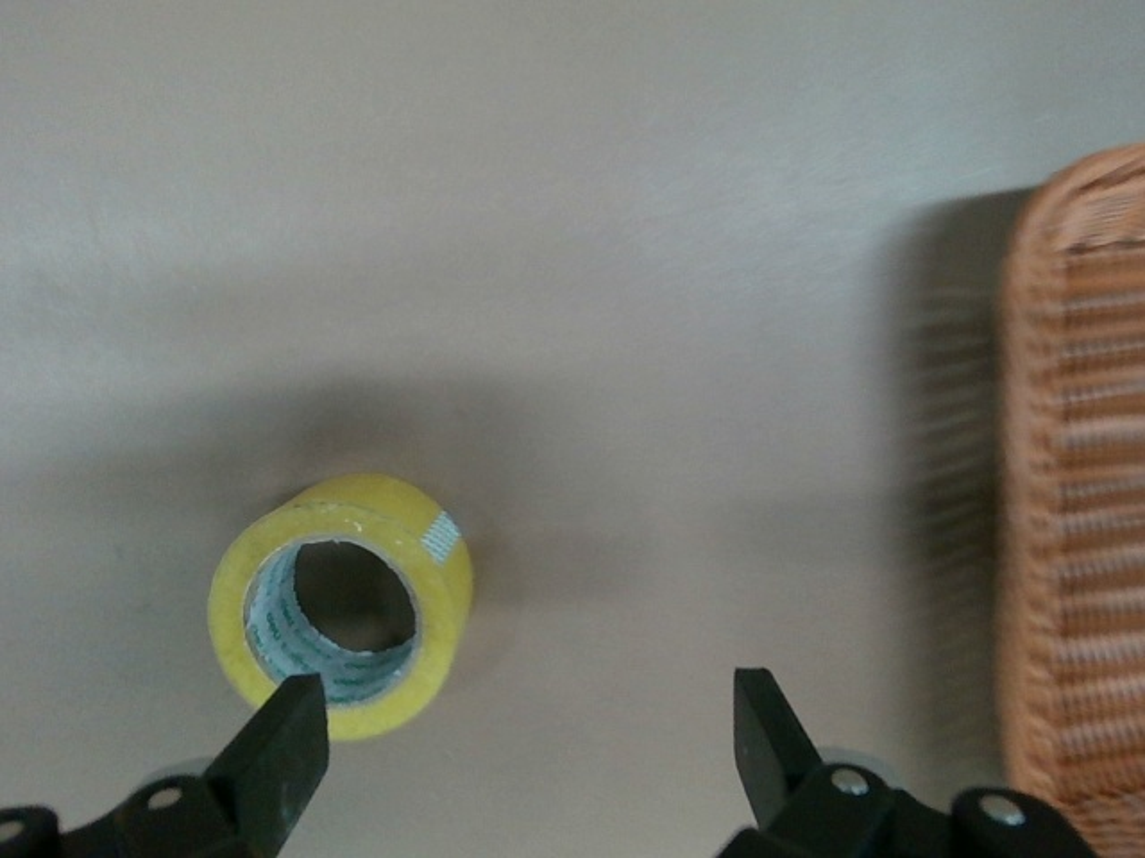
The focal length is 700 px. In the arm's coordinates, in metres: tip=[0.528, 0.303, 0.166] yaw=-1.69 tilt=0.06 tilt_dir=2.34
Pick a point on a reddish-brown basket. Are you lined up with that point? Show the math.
Reddish-brown basket: pixel (1085, 519)
Spot straight below the gripper: (563, 509)
Offset right in the picture ≈ 0.231 m
Offset up in the picture ≈ -0.006 m
Picture right, in the arm's axes = (cos(yaw), sin(yaw)) = (cos(-1.69), sin(-1.69)) = (-0.119, -0.993)
Picture up, in the arm's axes = (-sin(yaw), cos(yaw)) = (0.993, -0.119)
Move = offset right * picture right + offset up * picture up = 0.231 * (-0.119, -0.993) + (-0.006) * (0.993, -0.119) = (-0.033, -0.229) m
New position = tip + move = (0.528, 0.303) + (-0.033, -0.229) = (0.495, 0.074) m
Length of the move = sqrt((-0.033)^2 + (-0.229)^2) = 0.231 m
Lined up (within 0.02 m)? 0.231 >= 0.02, so no
